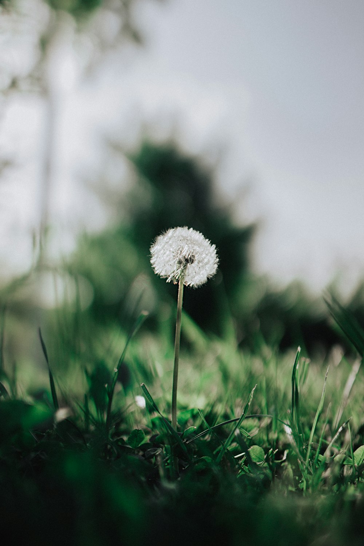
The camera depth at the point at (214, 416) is 13.7 inches.
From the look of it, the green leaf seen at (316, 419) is 11.0 inches from the camera.
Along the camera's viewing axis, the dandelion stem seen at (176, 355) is 11.7 inches out.
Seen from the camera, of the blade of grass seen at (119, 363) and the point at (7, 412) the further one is the blade of grass seen at (119, 363).
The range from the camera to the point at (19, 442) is 11.0 inches.
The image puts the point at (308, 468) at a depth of 11.0 inches.
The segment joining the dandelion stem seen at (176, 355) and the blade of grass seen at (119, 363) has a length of 1.6 inches.
